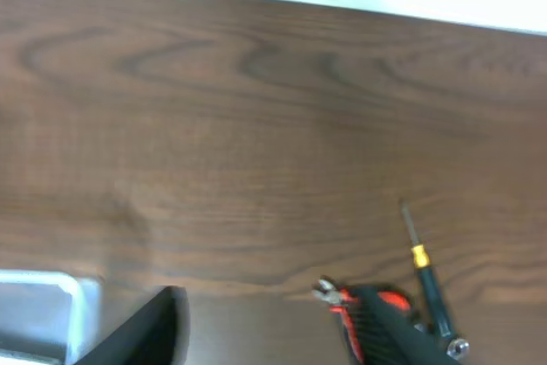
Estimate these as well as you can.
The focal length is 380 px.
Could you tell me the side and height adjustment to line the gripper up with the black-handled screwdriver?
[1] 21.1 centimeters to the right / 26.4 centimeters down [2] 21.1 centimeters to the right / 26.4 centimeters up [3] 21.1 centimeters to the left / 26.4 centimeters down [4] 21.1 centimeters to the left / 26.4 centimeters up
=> [1]
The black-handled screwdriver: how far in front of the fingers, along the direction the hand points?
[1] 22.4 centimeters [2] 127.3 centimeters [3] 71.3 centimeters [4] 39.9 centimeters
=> [1]
